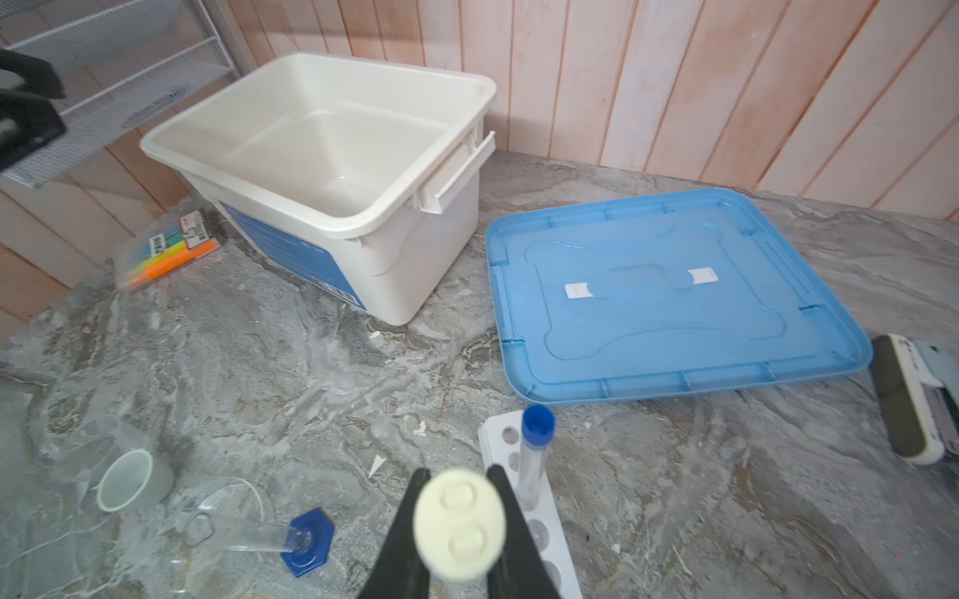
**Question:** Where the white rack seen at 490,440 currently is, that's where the blue lid seen at 675,301 should go; what's the move in the camera's left/right, up/down and forward/back directions? I need it in metres. A rough figure will do. Count right and down and forward as positive. Format: JSON
**Answer:** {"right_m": -0.21, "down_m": 0.10, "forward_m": -0.10}

**Question:** Is the blue lid seen at 675,301 less than 0.8 metres wide from edge to edge? Format: JSON
**Answer:** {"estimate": true}

